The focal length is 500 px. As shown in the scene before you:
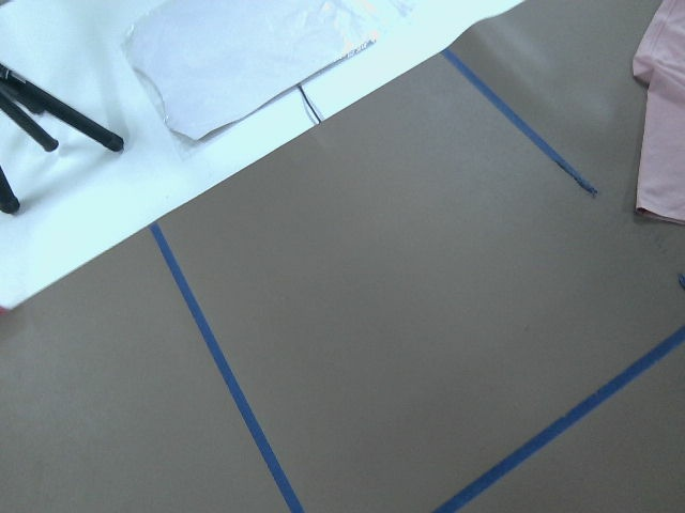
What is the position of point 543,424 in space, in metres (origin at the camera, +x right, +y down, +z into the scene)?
(0.172, 0.143, 0.429)

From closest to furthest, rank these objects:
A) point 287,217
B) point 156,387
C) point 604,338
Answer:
point 604,338
point 156,387
point 287,217

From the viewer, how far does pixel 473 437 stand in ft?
1.418

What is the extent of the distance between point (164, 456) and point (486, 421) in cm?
29.5

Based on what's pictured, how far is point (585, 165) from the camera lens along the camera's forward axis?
0.522 metres

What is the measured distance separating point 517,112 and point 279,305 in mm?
339

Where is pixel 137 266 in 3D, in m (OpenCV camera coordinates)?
(-0.225, 0.008, 0.546)

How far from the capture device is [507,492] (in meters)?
0.412

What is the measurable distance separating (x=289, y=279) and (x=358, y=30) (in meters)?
0.470

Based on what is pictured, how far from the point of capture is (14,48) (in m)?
0.870

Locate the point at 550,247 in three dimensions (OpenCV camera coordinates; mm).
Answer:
(205, -12, 491)

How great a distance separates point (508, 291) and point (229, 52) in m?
0.585

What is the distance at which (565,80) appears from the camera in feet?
1.861

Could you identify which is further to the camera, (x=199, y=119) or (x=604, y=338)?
(x=199, y=119)

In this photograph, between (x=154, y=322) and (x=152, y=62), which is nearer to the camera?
(x=154, y=322)

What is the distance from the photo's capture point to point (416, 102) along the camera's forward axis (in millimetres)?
583

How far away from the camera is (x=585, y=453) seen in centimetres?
41.6

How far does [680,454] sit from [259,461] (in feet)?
1.164

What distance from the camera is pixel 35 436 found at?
0.484 m

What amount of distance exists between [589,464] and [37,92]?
77.8 cm

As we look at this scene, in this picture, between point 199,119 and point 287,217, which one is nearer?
point 287,217

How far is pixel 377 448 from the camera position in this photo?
0.439m

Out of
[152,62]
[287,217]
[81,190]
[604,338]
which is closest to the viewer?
[604,338]
